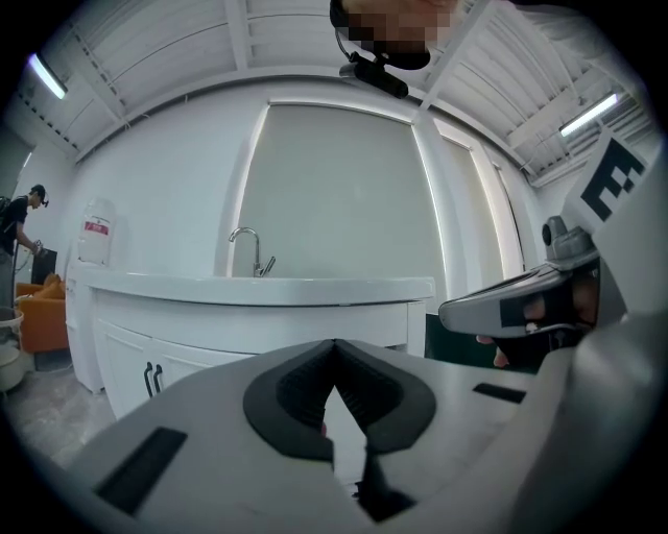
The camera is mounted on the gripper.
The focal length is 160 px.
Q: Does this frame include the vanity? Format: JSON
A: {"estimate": true}
